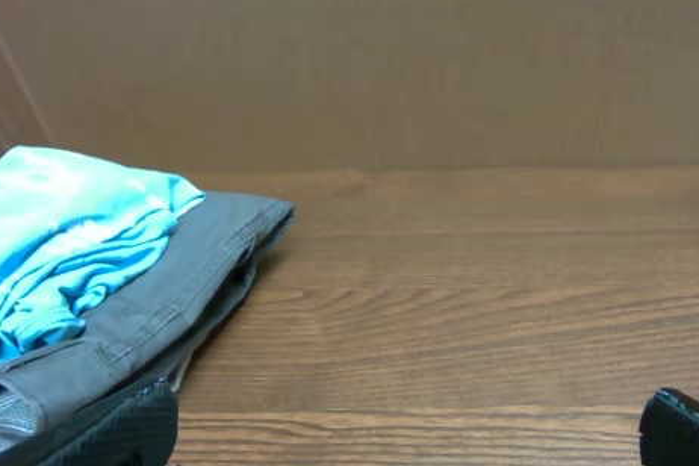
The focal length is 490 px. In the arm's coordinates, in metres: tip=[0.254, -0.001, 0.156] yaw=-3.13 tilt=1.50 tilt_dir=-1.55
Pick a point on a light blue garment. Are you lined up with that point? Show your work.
Light blue garment: pixel (53, 223)
Going straight down, the gripper lands: below the picture
Offset right in the picture: about -0.230 m
Offset up in the picture: about 0.204 m
Picture right, in the arm's axes = (cos(yaw), sin(yaw)) = (cos(-3.13), sin(-3.13)) = (-1.000, -0.012)
Picture up, in the arm's axes = (-sin(yaw), cos(yaw)) = (0.012, -1.000)
Move = offset right * picture right + offset up * picture up = -0.230 * (-1.000, -0.012) + 0.204 * (0.012, -1.000) = (0.232, -0.201) m
Goal = tip + move = (0.254, -0.001) + (0.232, -0.201) = (0.486, -0.202) m
Length of the move = sqrt(0.232^2 + (-0.201)^2) = 0.307 m
Lined up (within 0.02 m)? 0.307 >= 0.02, so no
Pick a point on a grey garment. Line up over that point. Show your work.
Grey garment: pixel (167, 307)
Going straight down, the gripper lands: below the picture
Offset right in the picture: about -0.149 m
Offset up in the picture: about 0.166 m
Picture right, in the arm's axes = (cos(yaw), sin(yaw)) = (cos(-3.13), sin(-3.13)) = (-1.000, -0.012)
Picture up, in the arm's axes = (-sin(yaw), cos(yaw)) = (0.012, -1.000)
Move = offset right * picture right + offset up * picture up = -0.149 * (-1.000, -0.012) + 0.166 * (0.012, -1.000) = (0.151, -0.164) m
Goal = tip + move = (0.254, -0.001) + (0.151, -0.164) = (0.405, -0.165) m
Length of the move = sqrt(0.151^2 + (-0.164)^2) = 0.223 m
Lined up to begin with (within 0.02 m)? 0.223 >= 0.02, so no
